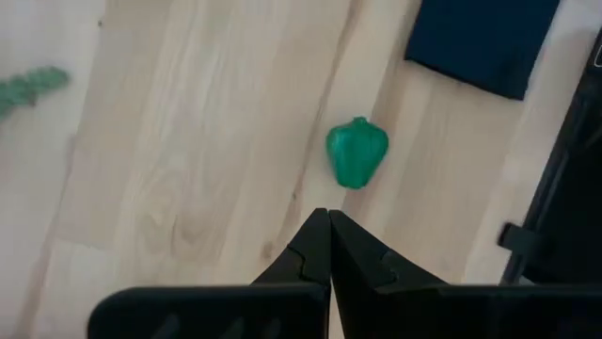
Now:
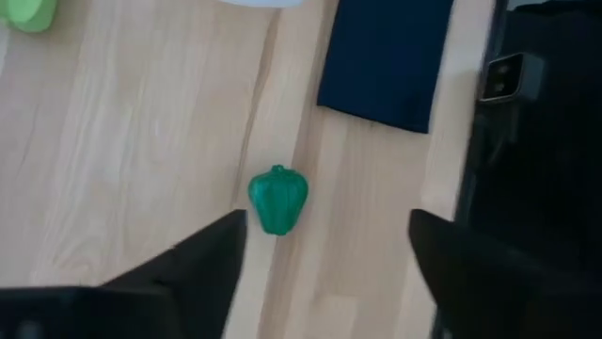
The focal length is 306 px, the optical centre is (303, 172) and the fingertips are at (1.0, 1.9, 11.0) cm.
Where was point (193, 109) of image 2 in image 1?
[276, 54]
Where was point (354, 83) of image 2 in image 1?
[448, 37]
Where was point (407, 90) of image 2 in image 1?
[507, 50]
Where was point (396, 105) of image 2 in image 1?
[492, 66]
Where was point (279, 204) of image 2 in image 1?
[359, 156]
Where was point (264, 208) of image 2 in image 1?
[343, 159]
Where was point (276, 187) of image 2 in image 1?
[358, 139]
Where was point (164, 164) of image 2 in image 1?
[243, 106]
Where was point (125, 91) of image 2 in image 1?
[214, 32]
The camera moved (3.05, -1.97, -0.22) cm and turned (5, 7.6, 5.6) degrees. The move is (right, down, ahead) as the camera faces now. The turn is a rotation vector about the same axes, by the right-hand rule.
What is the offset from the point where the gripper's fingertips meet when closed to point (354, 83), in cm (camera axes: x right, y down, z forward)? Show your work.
Same point in image 1: (448, 37)
Lens distortion: small
Without the rotation = (448, 37) rotated by (-5, -7.6, -5.6) degrees = (386, 63)
Disparity in x = 386 − 354 = 32 px
Pixels from centre = 386 − 303 = 83 px
Depth = (focal length × move right − pixels from centre × move ahead) ÷ disparity = (306 × 3.05 − 83 × (-0.22)) ÷ 32 = (933.3 − (-18.26)) ÷ 32 = 951.56 ÷ 32 = 29.7 cm
Right of the camera = (x − centre x) × depth ÷ focal length = (354 − 303) × 29.7 ÷ 306 = 5.0 cm
Down from the camera = (y − centre y) × depth ÷ focal length = (83 − 172) × 29.7 ÷ 306 = -8.6 cm
From the fingertips = (right, down, depth) − fingertips = (5.0, -8.6, 29.7) − (1.0, 1.9, 11.0) = (4.0, -10.5, 18.7) cm
If I closed now, would that point be between the fingertips? no
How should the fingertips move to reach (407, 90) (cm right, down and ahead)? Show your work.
Same point in image 1: (507, 50)
Lens distortion: small
Without the rotation = (507, 50) rotated by (-5, -7.6, -5.6) degrees = (438, 72)
Disparity in x = 438 − 407 = 31 px
Pixels from centre = 438 − 303 = 135 px
Depth = (focal length × move right − pixels from centre × move ahead) ÷ disparity = (306 × 3.05 − 135 × (-0.22)) ÷ 31 = (933.3 − (-29.7)) ÷ 31 = 963 ÷ 31 = 31.1 cm
Right of the camera = (x − centre x) × depth ÷ focal length = (407 − 303) × 31.1 ÷ 306 = 10.6 cm
Down from the camera = (y − centre y) × depth ÷ focal length = (90 − 172) × 31.1 ÷ 306 = -8.3 cm
From the fingertips = (right, down, depth) − fingertips = (10.6, -8.3, 31.1) − (1.0, 1.9, 11.0) = (9.6, -10.2, 20.1) cm
If I closed now, would that point be between the fingertips? no
